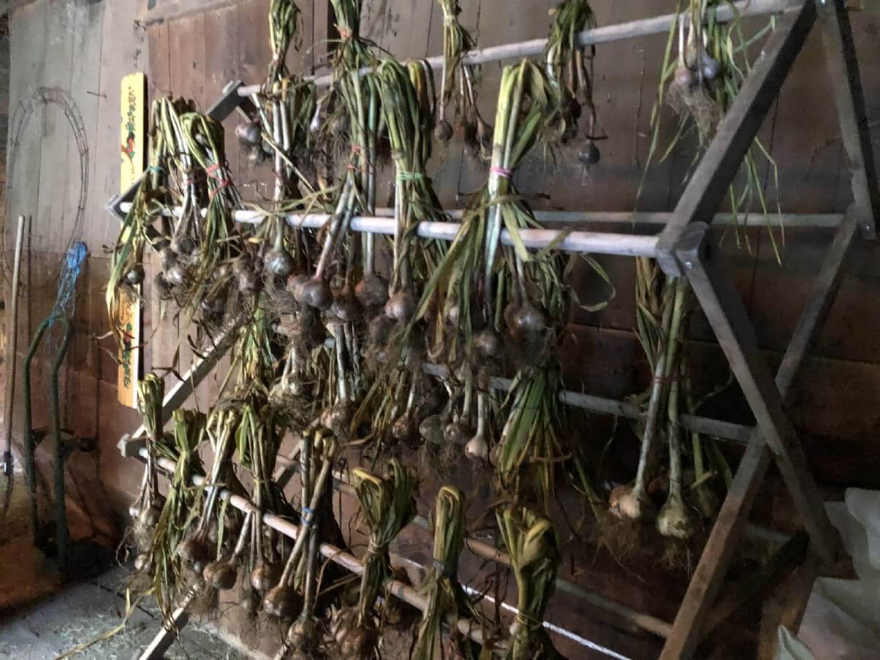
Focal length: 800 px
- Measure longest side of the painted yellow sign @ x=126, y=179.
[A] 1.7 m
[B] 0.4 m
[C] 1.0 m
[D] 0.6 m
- [C]
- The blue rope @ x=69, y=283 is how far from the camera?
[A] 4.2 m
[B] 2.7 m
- [B]
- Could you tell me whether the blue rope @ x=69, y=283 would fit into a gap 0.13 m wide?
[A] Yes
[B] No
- [A]
